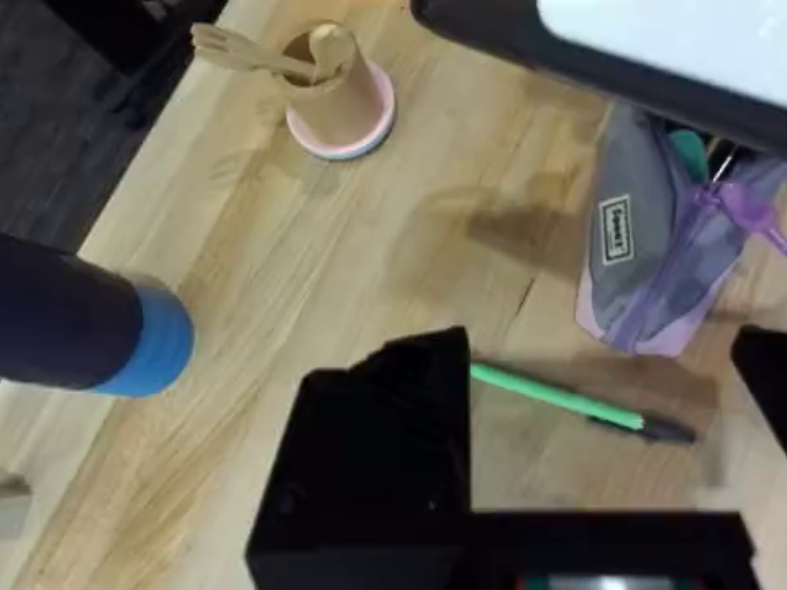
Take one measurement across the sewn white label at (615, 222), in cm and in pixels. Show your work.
True span ≈ 4.0 cm
Opposite edges: (614, 197), (618, 263)
Apparent span = sqrt((618 - 614)^2 + (263 - 197)^2) = 66 px
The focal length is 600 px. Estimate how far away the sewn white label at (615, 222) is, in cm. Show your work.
Distance = focal length * true span / apparent span = 600 * 4.0 / 66 = 36.4 cm
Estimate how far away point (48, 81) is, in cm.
149.8
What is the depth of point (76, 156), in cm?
144.2
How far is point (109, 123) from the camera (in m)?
1.447
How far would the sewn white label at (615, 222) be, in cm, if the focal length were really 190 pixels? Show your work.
Distance = focal length * true span / apparent span = 190 * 4.0 / 66 = 11.5 cm
